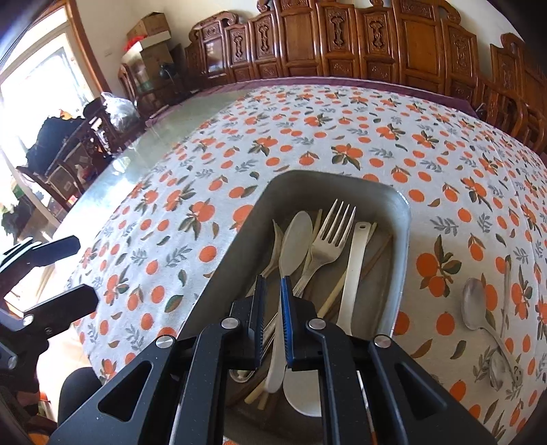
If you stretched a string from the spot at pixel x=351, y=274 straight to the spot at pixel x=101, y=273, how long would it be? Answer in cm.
34.6 centimeters
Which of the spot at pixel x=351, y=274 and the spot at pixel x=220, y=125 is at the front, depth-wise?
the spot at pixel x=351, y=274
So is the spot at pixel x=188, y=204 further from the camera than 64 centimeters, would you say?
no
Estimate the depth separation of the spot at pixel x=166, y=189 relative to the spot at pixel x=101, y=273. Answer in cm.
7.9 centimeters
